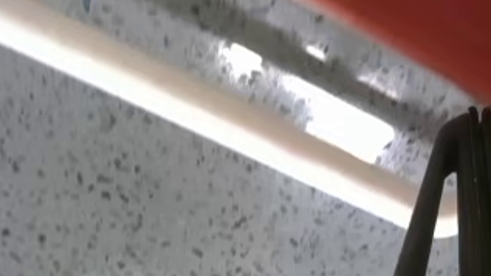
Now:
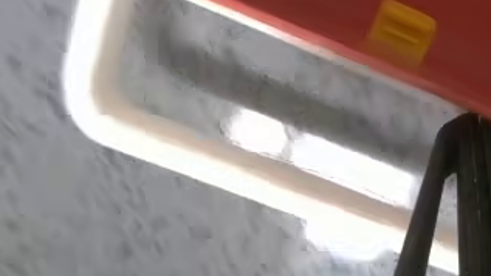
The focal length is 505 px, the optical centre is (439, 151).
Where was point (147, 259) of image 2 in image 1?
[130, 133]
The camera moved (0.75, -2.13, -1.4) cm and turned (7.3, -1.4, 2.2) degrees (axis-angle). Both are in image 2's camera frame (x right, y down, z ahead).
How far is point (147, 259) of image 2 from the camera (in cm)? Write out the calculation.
In image 1: (130, 133)
Lens distortion: small
Corrected for the turn = (130, 133) rotated by (-7.3, 1.4, -2.2) degrees = (146, 209)
Shift in y = 209 − 259 = -50 px
Pixels from centre = 209 − 151 = 58 px
Depth = (focal length × move down − pixels from centre × move ahead) / shift = (505 × (-2.13) − 58 × (-1.4)) / (-50) = (-1075.65 − (-81.2)) / (-50) = -994.45 / (-50) = 19.9 cm
